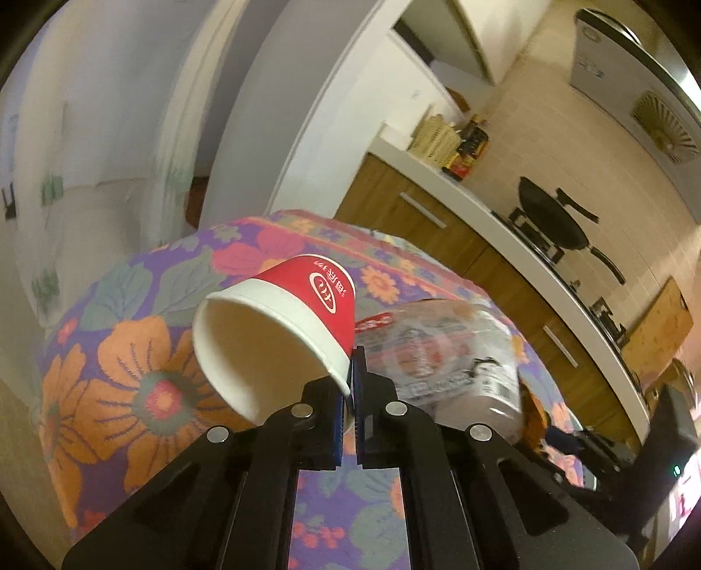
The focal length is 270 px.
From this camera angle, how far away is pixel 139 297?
153mm

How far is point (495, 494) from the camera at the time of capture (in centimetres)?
3.9

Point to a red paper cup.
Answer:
(281, 325)

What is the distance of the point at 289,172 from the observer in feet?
1.76

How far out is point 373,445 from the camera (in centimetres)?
6.5

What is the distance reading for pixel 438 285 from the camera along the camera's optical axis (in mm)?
381

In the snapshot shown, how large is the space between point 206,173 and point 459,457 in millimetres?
1721

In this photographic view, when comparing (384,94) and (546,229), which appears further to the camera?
(546,229)

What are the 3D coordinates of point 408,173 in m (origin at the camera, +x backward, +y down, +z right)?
(-0.622, -0.291, 0.145)

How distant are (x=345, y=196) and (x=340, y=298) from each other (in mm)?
695

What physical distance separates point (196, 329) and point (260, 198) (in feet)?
1.86

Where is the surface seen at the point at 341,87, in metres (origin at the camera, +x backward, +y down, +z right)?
(-0.435, -0.410, -0.020)

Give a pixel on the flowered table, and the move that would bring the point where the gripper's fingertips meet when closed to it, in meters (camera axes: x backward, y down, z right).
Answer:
(130, 350), offset (0.006, 0.004, -0.139)

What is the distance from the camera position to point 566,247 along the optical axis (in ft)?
2.13

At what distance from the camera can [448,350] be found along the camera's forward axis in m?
0.18

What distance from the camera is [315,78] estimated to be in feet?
1.37

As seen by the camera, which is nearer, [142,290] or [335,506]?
[335,506]

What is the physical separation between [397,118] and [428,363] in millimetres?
700

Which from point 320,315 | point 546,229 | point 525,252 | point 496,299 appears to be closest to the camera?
point 320,315
